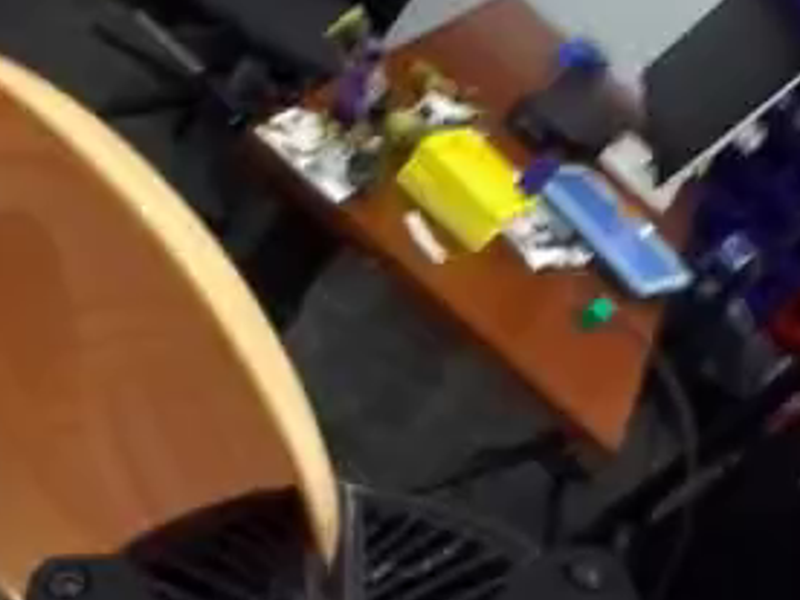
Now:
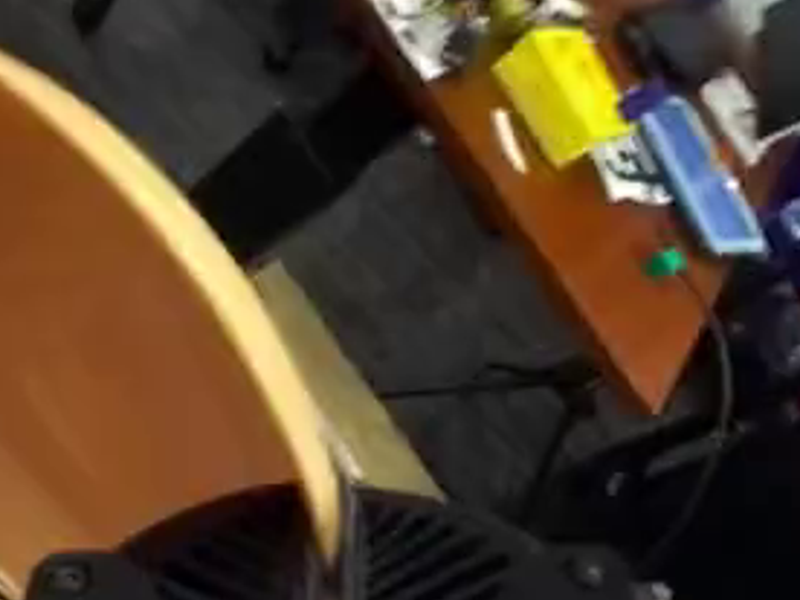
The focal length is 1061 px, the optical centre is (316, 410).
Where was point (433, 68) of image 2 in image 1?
[341, 191]
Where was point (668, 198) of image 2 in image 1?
[587, 256]
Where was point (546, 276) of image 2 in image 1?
[485, 346]
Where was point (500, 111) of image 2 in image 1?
[411, 214]
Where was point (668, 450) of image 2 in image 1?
[668, 495]
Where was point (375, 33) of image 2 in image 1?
[282, 173]
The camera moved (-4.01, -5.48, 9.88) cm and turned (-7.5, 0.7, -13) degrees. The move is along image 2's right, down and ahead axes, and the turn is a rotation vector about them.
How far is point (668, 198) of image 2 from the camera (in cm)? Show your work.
In image 1: (587, 256)
Lens distortion: small
Without the rotation = (587, 256) rotated by (7.5, -0.7, 13) degrees = (624, 178)
Shift in x = 624 − 668 = -44 px
Pixels from centre = 624 − 316 = 308 px
Depth = (focal length × move right − pixels from centre × move ahead) ÷ shift = (1061 × (-4.01) − 308 × 9.88) ÷ (-44) = (-4254.61 − 3043.04) ÷ (-44) = -7297.65 ÷ (-44) = 165.9 cm
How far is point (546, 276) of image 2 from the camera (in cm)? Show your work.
In image 1: (485, 346)
Lens distortion: small
Without the rotation = (485, 346) rotated by (7.5, -0.7, 13) degrees = (500, 245)
Shift in x = 500 − 546 = -46 px
Pixels from centre = 500 − 316 = 184 px
Depth = (focal length × move right − pixels from centre × move ahead) ÷ shift = (1061 × (-4.01) − 184 × 9.88) ÷ (-46) = (-4254.61 − 1817.92) ÷ (-46) = -6072.53 ÷ (-46) = 132.0 cm
